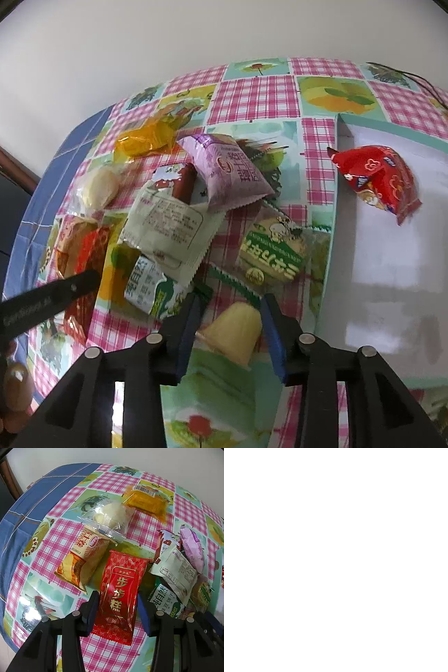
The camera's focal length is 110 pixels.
depth order the red snack pack at pixel (120, 594) vs the point at (130, 495) - farther: the point at (130, 495)
the point at (100, 633) distance from lens: 3.9 inches
camera range to the point at (130, 539): 7.5 inches
camera-to-point at (127, 589) distance: 4.4 inches
3D distance between the point at (127, 589) and the red snack pack at pixel (120, 594): 0.4 inches
the point at (67, 537) camera depth: 7.4 inches
estimated depth of the point at (29, 534): 7.6 inches
